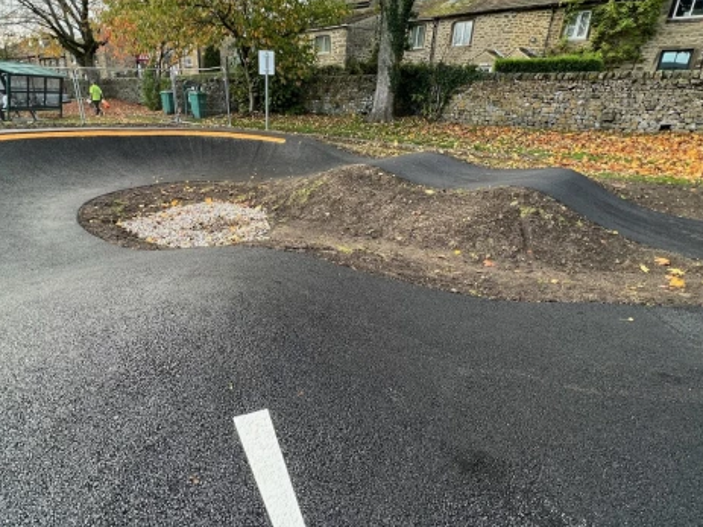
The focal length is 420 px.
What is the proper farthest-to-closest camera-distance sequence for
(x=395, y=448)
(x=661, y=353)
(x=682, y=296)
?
(x=682, y=296), (x=661, y=353), (x=395, y=448)

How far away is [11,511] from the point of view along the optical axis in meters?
1.42

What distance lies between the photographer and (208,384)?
2113 millimetres

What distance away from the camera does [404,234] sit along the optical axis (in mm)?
5488

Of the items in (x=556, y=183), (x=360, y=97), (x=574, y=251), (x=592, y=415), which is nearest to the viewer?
(x=592, y=415)

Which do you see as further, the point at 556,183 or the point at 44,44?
the point at 44,44

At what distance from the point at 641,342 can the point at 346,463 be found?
2534mm

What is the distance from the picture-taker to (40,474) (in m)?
1.57

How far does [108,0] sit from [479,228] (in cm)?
1698

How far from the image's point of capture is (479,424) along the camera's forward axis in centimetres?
223

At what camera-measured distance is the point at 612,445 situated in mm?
2205

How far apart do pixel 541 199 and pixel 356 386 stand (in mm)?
4263

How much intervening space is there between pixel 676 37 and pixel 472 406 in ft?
77.9

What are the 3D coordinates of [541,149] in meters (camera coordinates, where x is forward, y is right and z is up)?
(11.42, 4.73, 2.87)

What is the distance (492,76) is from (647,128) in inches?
189

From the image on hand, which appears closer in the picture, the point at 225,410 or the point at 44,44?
the point at 225,410

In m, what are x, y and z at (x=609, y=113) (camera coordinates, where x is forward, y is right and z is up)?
(13.42, 7.45, 4.38)

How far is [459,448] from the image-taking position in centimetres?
205

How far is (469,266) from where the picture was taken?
4.67 m

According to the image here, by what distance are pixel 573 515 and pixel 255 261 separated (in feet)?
8.95

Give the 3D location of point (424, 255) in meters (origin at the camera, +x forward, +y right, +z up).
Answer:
(4.90, 0.79, 0.07)

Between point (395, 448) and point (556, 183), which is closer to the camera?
point (395, 448)

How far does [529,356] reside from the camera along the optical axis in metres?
2.95
